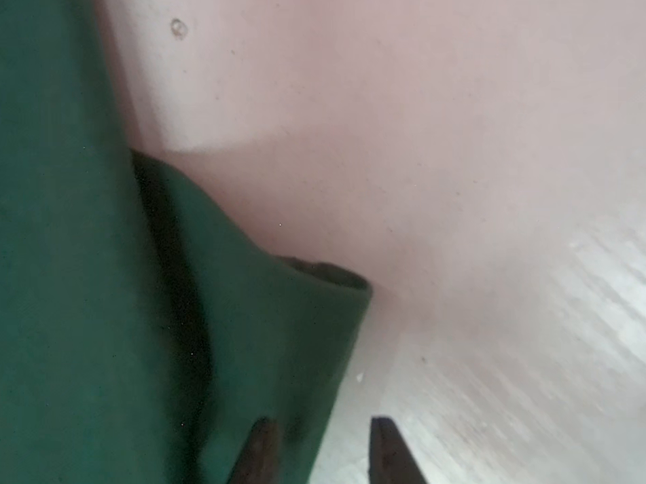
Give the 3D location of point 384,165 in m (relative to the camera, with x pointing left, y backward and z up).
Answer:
(-0.015, -0.113, 0.018)

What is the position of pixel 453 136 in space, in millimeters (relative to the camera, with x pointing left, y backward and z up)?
(-31, -106, 24)

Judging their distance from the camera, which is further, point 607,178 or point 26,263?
point 26,263

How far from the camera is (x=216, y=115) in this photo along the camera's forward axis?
12.3 cm

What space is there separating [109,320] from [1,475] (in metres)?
0.060

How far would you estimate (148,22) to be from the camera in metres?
0.124

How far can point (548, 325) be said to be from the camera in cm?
10.9

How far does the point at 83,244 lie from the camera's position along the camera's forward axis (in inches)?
4.91

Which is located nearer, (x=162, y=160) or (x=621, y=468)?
(x=621, y=468)

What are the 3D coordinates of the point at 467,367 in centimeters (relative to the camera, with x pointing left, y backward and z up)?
(-3.5, -11.6, -2.8)

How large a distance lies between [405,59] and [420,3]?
12 mm

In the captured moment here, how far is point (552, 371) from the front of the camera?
0.110 metres

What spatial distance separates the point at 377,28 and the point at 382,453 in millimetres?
86

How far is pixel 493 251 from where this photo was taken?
10.9cm

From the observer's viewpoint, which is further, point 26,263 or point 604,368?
point 26,263

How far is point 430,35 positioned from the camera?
0.103 meters

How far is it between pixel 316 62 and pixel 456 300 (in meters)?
0.066

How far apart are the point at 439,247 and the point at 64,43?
11.2 cm

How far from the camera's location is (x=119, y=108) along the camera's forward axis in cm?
13.1

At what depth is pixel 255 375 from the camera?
12.7cm

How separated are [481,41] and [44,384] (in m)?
0.144
